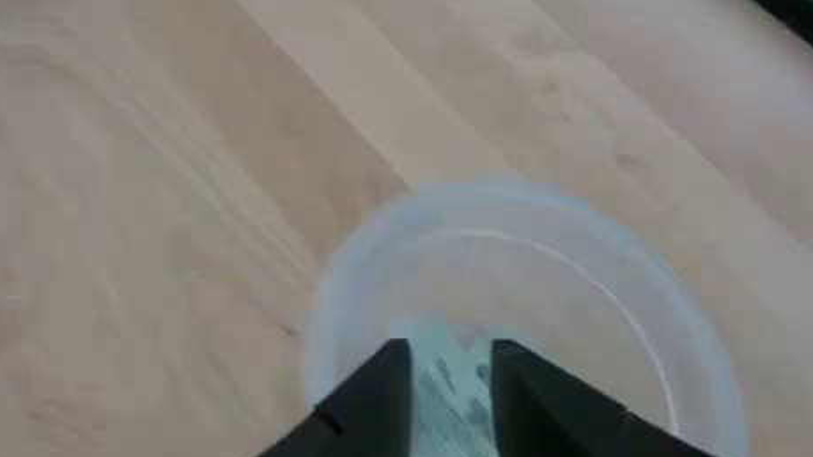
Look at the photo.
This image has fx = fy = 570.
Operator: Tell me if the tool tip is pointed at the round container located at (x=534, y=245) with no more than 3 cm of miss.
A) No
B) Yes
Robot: A
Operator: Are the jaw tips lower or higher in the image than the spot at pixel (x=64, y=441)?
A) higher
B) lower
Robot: A
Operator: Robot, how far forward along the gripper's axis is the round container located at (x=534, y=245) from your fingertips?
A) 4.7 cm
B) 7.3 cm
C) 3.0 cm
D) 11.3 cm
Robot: D
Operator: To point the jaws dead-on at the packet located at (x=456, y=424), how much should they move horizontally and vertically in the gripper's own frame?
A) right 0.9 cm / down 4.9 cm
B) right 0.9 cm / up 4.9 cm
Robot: A
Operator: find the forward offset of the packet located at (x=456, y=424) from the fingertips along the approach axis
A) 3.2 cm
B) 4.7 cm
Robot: B
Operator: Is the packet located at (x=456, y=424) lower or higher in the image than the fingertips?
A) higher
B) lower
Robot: B
